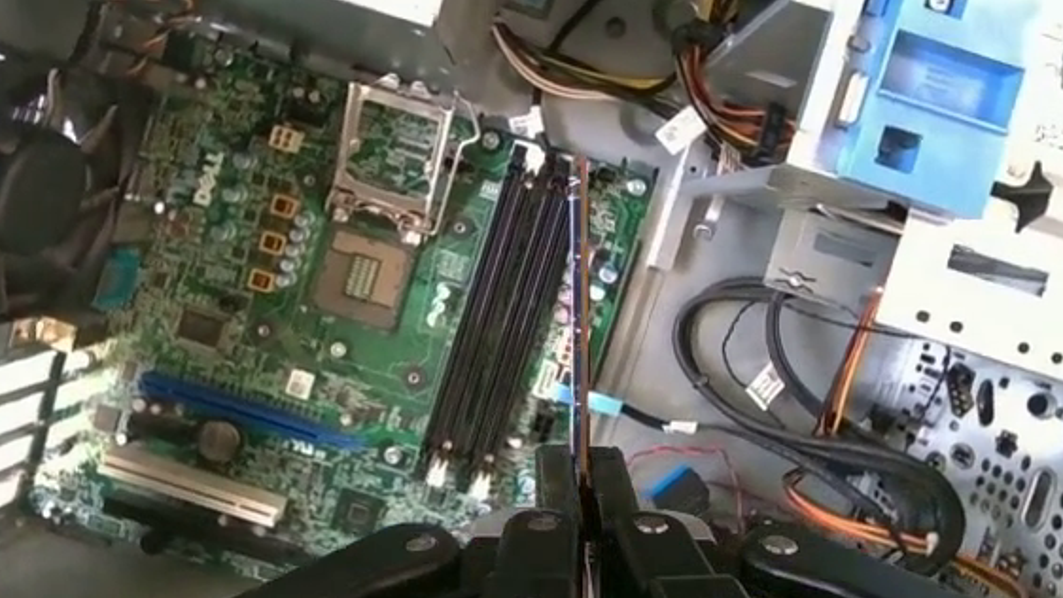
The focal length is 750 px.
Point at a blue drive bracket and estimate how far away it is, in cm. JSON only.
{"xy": [950, 21], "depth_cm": 19.8}
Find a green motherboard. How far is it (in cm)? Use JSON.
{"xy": [297, 282], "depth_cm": 35.6}
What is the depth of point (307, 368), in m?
0.359
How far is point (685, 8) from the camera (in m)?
0.362
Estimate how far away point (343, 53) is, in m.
0.333
